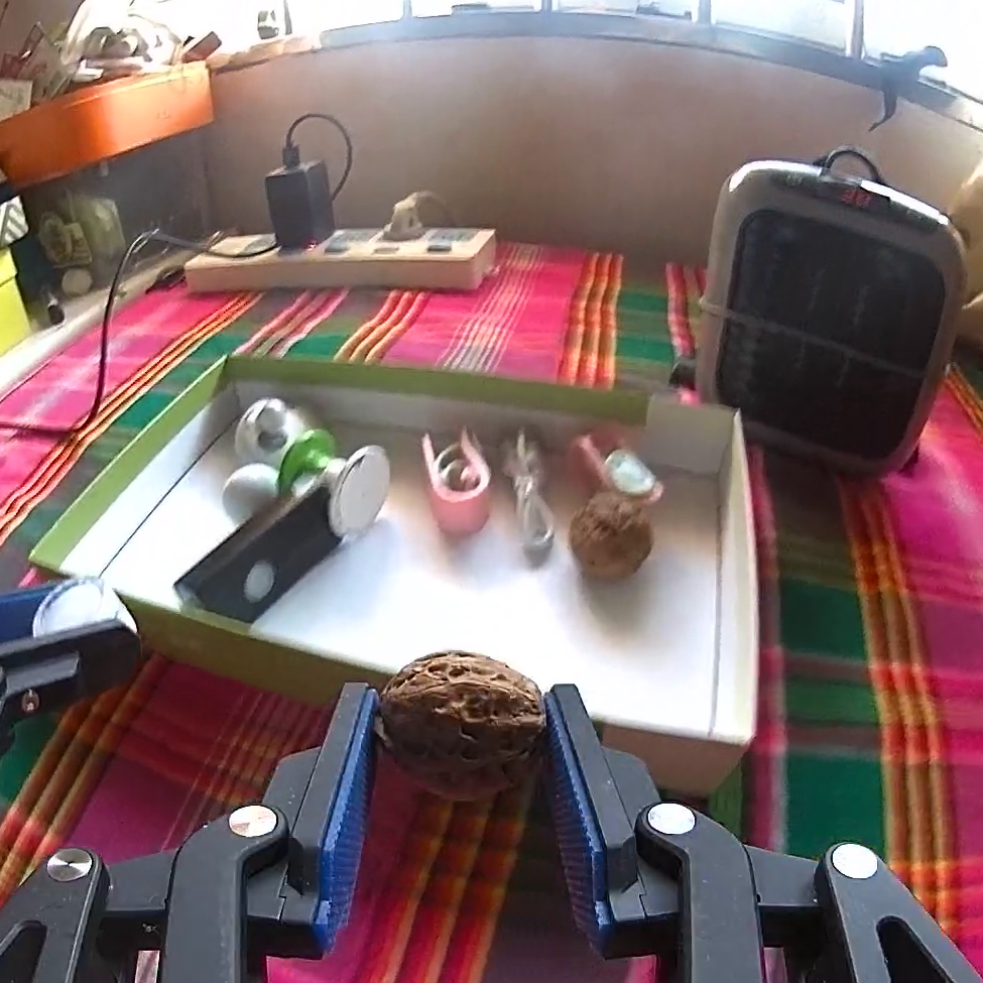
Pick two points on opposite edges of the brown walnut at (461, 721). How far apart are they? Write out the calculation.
Physical size ≈ 2.8 cm
Edge pixels: (461, 651), (461, 802)
Apparent size = 802 - 651 = 151 px
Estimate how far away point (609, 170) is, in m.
0.467
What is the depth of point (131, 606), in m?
0.177
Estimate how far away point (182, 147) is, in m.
0.523
